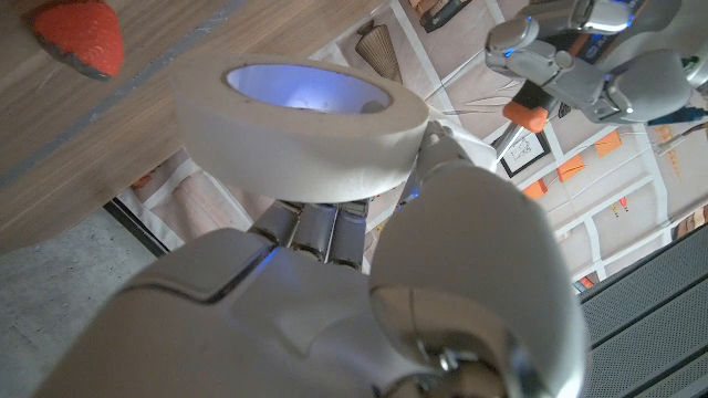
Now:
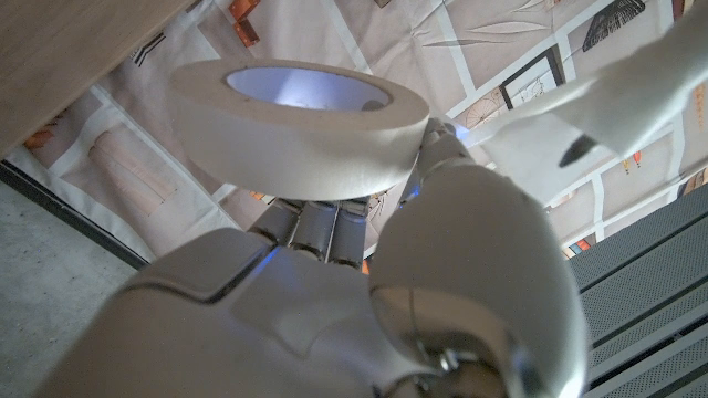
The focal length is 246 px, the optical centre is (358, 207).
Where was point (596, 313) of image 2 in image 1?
[623, 364]
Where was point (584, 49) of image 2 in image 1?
[560, 116]
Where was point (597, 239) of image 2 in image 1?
[600, 277]
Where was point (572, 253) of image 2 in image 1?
[576, 291]
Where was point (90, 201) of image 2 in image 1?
[165, 229]
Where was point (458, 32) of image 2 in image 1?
[455, 105]
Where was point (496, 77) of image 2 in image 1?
[488, 137]
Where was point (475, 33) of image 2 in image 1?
[469, 106]
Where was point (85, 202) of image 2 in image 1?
[162, 229]
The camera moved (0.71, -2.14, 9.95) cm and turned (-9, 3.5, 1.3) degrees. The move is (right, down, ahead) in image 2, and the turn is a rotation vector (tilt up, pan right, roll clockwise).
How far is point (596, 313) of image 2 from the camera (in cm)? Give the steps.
Match in image 1: (623, 364)
Lens distortion: small, but non-square pixels can throw off triangulation
Depth by eye: about 112.1 cm
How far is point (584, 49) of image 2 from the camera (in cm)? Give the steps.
Match in image 1: (560, 116)
Lens distortion: small, but non-square pixels can throw off triangulation
Depth by eye: about 45.2 cm
